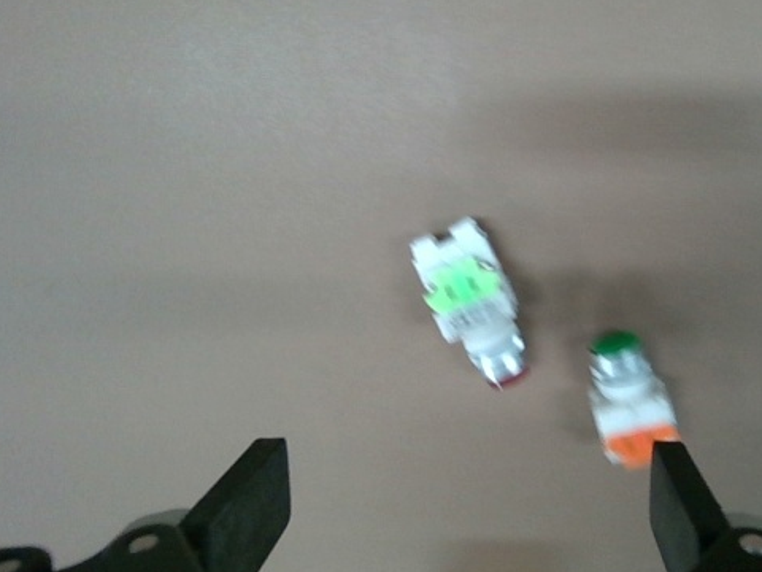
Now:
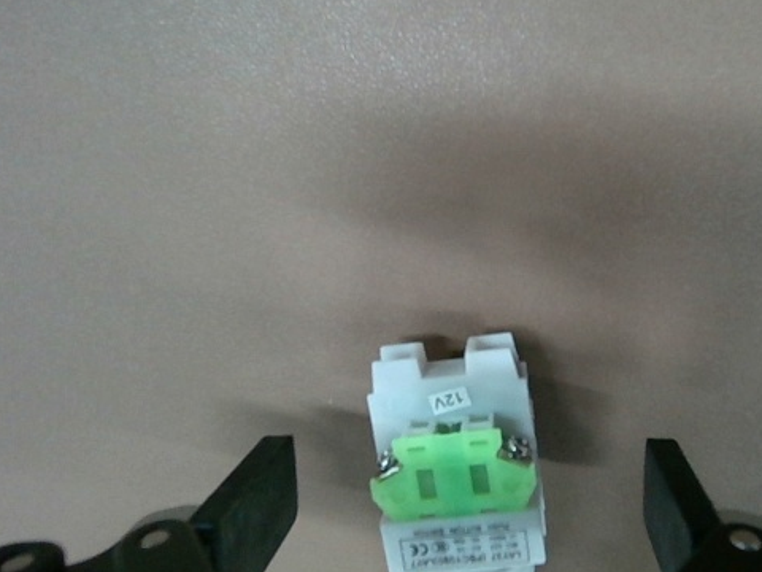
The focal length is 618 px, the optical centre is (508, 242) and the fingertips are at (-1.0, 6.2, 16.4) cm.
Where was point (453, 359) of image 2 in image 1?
[449, 237]
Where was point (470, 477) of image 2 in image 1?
[467, 283]
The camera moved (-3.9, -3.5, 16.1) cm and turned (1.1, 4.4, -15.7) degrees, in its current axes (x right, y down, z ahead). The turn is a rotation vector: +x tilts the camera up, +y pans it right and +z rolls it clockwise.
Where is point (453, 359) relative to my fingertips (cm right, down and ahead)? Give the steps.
Match in image 1: (449, 237)
Lens distortion: small
Corrected for the turn = (449, 237) rotated by (-1.1, -4.4, 15.7) degrees = (403, 226)
Disparity in y = 226 - 359 = -133 px
Pixels from centre = 226 - 242 = -16 px
Depth = (focal length * move down - pixels from centre * move ahead) / disparity = (618 * (-3.5) - (-16) * 16.1) / (-133) = (-2163 - (-257.6)) / (-133) = -1905.4 / (-133) = 14.3 cm
Right of the camera = (x - centre x) * depth / focal length = (453 - 508) * 14.3 / 618 = -1.3 cm
Down from the camera = (y - centre y) * depth / focal length = (359 - 242) * 14.3 / 618 = 2.7 cm
From the fingertips = (right, down, depth) - fingertips = (-1.3, 2.7, 14.3) - (-1.0, 6.2, 16.4) = (-0.3, -3.5, -2.1) cm
Is that point where the fingertips would close? no
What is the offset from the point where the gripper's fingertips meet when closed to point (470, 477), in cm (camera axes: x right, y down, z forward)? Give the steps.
Match in image 1: (467, 283)
Lens distortion: small
Corrected for the turn = (467, 283) rotated by (-1.1, -4.4, 15.7) degrees = (408, 276)
Disparity in y = 276 - 477 = -201 px
Pixels from centre = 276 - 242 = 34 px
Depth = (focal length * move down - pixels from centre * move ahead) / disparity = (618 * (-3.5) - 34 * 16.1) / (-201) = (-2163 - 547.4) / (-201) = -2710.4 / (-201) = 13.5 cm
Right of the camera = (x - centre x) * depth / focal length = (470 - 508) * 13.5 / 618 = -0.8 cm
Down from the camera = (y - centre y) * depth / focal length = (477 - 242) * 13.5 / 618 = 5.1 cm
From the fingertips = (right, down, depth) - fingertips = (-0.8, 5.1, 13.5) - (-1.0, 6.2, 16.4) = (0.2, -1.1, -2.9) cm
Is that point where the fingertips would close? maybe
